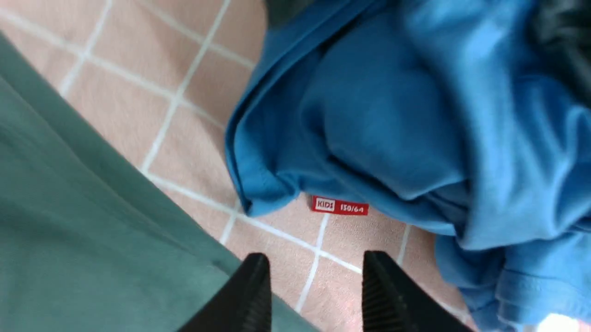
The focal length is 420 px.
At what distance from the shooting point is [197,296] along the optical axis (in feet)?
0.67

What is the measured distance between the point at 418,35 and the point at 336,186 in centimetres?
9.2

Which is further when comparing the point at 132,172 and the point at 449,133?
the point at 132,172

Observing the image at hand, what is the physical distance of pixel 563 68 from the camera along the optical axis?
0.14 m

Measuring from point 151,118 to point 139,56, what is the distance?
0.113ft

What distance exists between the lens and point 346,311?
225 mm

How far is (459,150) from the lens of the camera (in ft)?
0.44

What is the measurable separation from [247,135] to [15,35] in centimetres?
12.2

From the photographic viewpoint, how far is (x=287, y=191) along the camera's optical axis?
8.75 inches

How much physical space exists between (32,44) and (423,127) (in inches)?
7.52

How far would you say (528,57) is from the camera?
143mm

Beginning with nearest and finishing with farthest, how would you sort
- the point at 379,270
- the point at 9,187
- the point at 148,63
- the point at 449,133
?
the point at 379,270
the point at 449,133
the point at 9,187
the point at 148,63

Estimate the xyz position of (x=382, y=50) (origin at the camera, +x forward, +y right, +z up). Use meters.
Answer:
(0.148, 0.028, 0.044)

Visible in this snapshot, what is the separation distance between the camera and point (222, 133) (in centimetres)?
22.5

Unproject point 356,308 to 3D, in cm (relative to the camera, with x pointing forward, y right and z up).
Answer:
(22.7, 2.8, -7.3)

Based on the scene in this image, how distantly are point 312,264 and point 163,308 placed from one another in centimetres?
7.7

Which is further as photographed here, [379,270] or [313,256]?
[313,256]

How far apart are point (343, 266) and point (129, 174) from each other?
0.12m

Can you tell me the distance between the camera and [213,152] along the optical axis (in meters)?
0.22

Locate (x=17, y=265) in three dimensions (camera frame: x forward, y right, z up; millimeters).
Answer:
(186, -127, -41)

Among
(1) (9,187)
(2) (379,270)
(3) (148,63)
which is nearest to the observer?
(2) (379,270)

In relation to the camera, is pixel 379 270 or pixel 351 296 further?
pixel 351 296

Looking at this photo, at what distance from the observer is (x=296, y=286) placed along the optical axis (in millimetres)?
220
